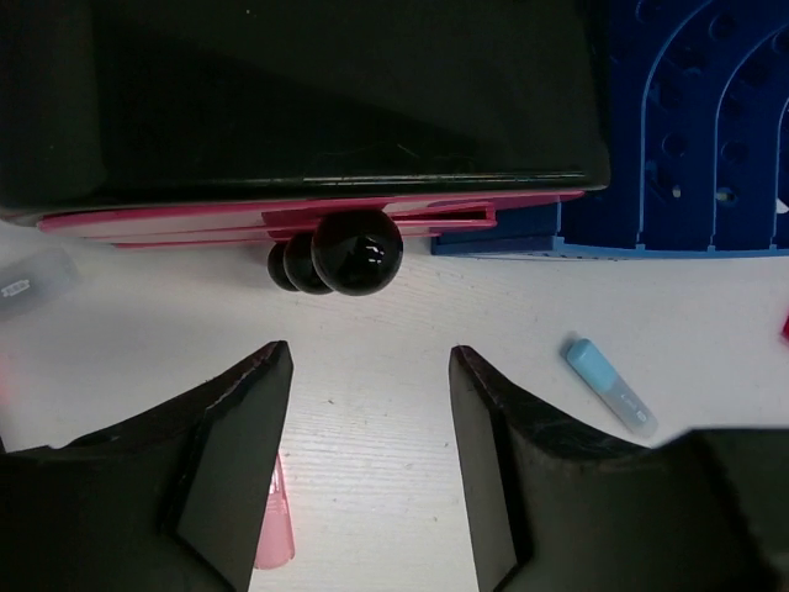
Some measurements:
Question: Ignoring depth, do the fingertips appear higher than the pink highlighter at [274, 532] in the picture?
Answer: yes

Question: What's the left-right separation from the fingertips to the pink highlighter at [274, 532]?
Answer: 6.4 centimeters left

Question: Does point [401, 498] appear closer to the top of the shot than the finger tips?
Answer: no

